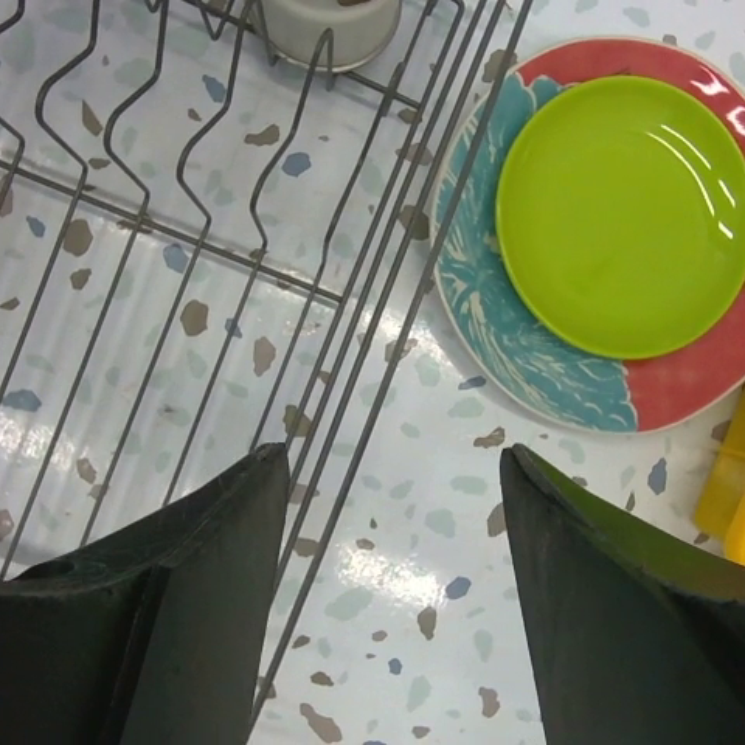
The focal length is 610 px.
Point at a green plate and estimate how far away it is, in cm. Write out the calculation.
Position in the image: (624, 202)
Edges: (626, 76), (626, 359)
Apparent size = 359 - 76 = 283 px
Real size ~ 15.2 cm
Depth = focal length * real size / apparent size = 610 * 15.2 / 283 = 32.8 cm
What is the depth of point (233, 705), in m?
0.102
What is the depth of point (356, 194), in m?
0.334
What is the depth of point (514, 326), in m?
0.337
